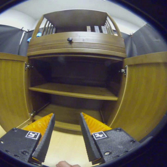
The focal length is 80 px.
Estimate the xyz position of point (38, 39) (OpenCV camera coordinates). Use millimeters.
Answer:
(-248, -311, 315)

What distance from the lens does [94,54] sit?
320 millimetres

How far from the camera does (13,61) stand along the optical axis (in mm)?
236

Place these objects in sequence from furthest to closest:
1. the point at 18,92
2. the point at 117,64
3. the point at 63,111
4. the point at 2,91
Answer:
the point at 63,111 > the point at 117,64 > the point at 18,92 > the point at 2,91

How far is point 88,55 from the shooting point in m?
0.330

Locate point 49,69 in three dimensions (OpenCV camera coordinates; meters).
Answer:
(-0.326, -0.156, 0.657)

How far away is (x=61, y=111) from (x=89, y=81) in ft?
1.382

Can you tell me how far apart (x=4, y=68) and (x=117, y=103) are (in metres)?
0.610

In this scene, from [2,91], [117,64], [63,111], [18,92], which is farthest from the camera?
[63,111]

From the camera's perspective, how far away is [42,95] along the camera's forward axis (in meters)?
0.594

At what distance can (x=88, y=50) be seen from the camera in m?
0.314

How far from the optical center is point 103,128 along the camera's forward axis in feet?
0.285

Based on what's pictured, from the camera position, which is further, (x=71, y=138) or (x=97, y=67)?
(x=97, y=67)

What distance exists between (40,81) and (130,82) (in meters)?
0.602

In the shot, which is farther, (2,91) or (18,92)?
(18,92)

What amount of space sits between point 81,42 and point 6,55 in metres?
0.367

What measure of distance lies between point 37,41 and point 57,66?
380 mm

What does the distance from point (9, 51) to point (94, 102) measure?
4.378 ft

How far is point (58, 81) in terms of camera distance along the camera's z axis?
0.700 metres

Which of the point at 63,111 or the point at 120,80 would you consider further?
the point at 63,111

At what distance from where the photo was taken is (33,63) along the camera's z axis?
40.6 cm

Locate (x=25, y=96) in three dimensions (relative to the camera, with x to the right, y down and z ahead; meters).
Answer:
(-0.361, 0.095, 0.360)

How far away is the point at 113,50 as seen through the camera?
309 millimetres
